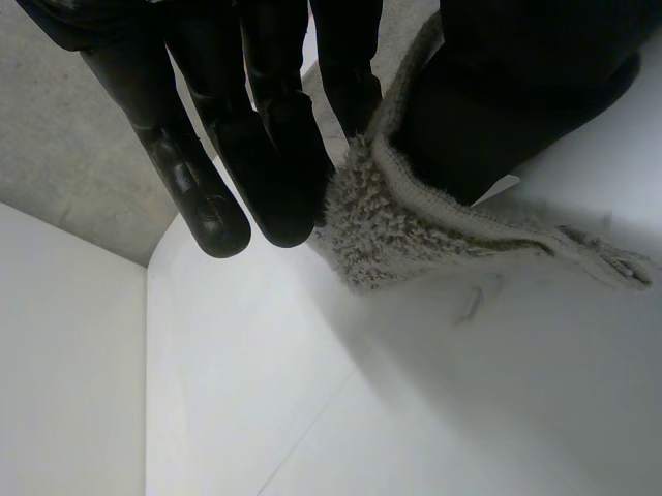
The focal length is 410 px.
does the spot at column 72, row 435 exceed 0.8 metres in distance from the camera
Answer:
No.
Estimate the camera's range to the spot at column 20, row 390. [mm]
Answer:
325
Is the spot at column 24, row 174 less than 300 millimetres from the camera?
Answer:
No.
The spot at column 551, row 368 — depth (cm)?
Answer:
12.5
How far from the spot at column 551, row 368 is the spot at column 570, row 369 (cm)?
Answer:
0.5
